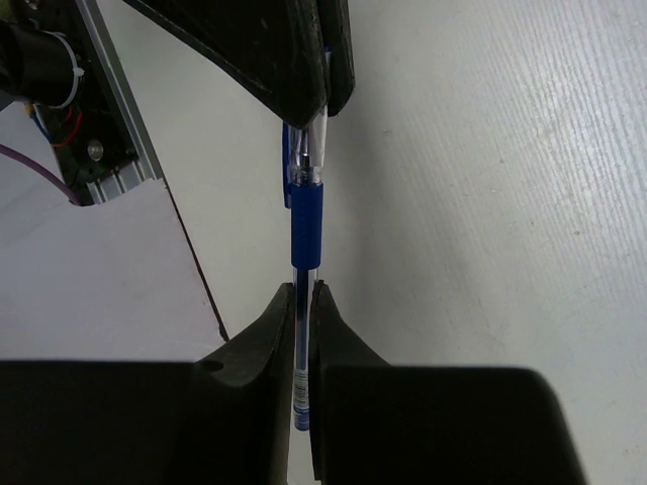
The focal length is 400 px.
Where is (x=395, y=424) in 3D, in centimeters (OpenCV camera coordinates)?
(0.6, 1.4, 3.1)

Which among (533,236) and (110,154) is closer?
(533,236)

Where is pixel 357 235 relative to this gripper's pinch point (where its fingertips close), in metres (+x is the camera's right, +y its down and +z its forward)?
(0.032, -0.026, 0.153)

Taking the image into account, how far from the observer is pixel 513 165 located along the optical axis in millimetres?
254

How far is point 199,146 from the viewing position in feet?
1.119

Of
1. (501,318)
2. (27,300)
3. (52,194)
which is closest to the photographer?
(501,318)

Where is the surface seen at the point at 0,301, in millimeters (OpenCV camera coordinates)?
(-412, 68, 499)

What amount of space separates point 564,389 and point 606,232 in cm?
10.9

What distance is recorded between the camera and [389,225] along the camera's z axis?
0.292 meters

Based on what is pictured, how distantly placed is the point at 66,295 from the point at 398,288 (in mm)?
379

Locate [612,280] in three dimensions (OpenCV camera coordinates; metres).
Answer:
(0.180, 0.020, 0.245)

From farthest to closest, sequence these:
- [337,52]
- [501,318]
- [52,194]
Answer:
[52,194] > [501,318] > [337,52]

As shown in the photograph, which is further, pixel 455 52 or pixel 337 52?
pixel 455 52

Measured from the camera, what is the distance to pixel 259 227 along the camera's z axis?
0.334 m

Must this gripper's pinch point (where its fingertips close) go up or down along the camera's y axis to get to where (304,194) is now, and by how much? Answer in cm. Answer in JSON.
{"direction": "up", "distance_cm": 3.3}

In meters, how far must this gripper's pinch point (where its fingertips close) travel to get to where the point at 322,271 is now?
0.170

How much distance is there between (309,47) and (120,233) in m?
0.360

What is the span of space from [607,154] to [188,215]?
12.56 inches

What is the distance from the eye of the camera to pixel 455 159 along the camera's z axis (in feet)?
0.874

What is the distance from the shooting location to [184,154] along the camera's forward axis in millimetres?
349

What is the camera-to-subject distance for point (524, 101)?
0.245 metres

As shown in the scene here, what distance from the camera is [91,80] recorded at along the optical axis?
35.9 centimetres

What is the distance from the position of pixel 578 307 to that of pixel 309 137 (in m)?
0.232

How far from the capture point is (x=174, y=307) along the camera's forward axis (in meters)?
0.384

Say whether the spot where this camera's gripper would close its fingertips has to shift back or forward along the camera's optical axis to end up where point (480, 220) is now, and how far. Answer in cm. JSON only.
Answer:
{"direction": "forward", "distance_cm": 11.8}

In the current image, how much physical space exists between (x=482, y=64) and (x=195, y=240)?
26.9 cm

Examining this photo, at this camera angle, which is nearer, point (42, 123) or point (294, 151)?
point (294, 151)
